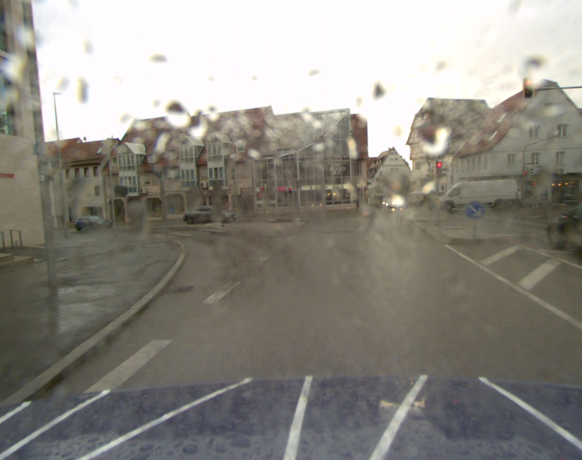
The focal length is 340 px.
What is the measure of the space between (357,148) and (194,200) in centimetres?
2215

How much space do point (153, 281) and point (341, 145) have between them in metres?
33.0

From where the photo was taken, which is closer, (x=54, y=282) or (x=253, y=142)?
(x=54, y=282)

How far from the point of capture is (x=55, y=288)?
23.3ft

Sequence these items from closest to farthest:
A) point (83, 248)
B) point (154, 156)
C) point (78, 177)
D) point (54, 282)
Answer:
point (54, 282) → point (83, 248) → point (154, 156) → point (78, 177)

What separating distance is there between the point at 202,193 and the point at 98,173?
52.1ft

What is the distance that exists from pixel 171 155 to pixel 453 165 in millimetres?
37895

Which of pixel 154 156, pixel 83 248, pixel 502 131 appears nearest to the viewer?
pixel 83 248

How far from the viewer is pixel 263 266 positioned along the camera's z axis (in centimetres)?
924

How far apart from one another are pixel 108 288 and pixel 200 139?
38.3 metres

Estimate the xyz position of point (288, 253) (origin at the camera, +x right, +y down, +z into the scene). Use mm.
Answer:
(-42, 729, 11203)

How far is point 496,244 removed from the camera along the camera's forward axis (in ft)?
31.1

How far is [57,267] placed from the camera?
33.8ft

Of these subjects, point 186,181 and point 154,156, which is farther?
point 154,156

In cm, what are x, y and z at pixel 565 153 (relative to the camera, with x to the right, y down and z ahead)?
(2685, -749, 3113)

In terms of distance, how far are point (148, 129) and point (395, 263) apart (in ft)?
162

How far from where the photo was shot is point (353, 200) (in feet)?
128

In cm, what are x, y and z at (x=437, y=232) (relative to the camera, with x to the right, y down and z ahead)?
(544, 10, 1223)

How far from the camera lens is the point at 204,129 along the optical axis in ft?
144

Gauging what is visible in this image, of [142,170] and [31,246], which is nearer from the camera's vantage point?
[31,246]

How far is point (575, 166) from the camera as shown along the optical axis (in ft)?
101

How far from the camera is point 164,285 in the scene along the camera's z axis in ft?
23.6

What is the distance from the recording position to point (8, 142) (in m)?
15.8
